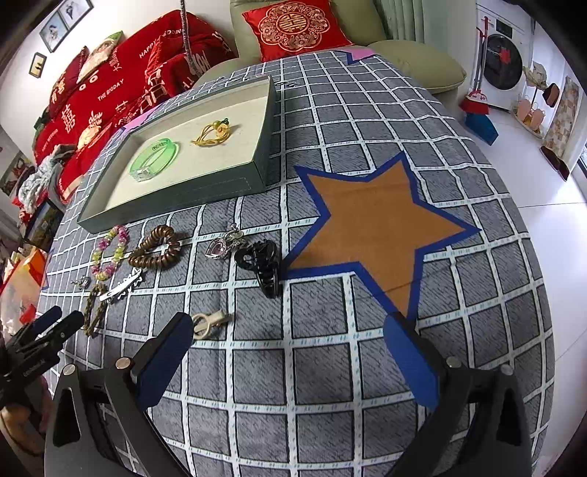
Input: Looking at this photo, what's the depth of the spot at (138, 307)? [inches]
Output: About 6.6 in.
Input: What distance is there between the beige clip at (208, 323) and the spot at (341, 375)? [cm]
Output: Roughly 9.2 cm.
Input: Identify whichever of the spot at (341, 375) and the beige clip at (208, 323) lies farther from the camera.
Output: the beige clip at (208, 323)
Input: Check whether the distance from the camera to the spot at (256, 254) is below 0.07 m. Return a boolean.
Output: false
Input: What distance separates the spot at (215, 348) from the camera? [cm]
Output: It's about 13.8 cm away.
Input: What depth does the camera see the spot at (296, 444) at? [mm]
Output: Depth: 99 mm.
